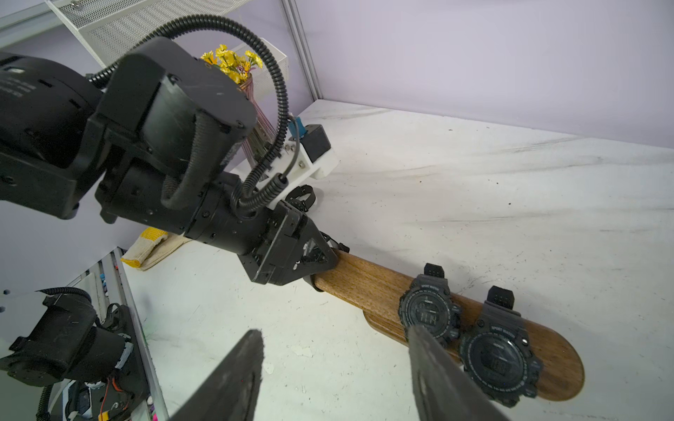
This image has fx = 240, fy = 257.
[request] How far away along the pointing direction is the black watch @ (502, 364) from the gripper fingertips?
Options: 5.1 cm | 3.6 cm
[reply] 5.1 cm
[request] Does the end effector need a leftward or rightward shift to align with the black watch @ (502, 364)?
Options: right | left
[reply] right
